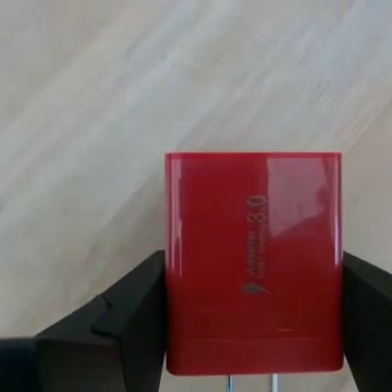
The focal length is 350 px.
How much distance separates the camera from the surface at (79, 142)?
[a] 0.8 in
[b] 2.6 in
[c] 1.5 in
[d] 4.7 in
[d]
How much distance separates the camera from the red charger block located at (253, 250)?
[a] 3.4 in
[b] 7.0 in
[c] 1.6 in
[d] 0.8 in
[a]
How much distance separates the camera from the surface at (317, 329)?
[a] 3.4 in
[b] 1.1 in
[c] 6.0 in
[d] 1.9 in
[a]
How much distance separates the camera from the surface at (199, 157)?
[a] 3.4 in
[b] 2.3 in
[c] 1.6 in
[a]
